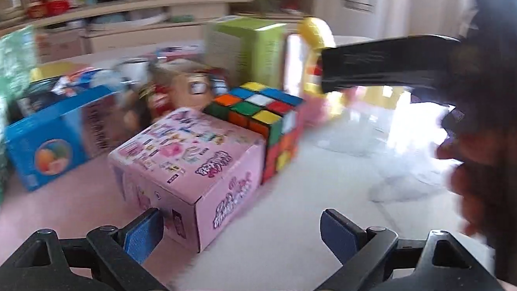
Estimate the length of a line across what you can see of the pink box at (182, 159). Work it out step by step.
True span ≈ 8.3 cm
Opposite edges: (145, 129), (241, 208)
Span in pixels = sqrt((241 - 145)^2 + (208 - 129)^2) = 124 px
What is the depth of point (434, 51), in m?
0.120
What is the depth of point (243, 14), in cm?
142.6
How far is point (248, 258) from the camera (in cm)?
16.4
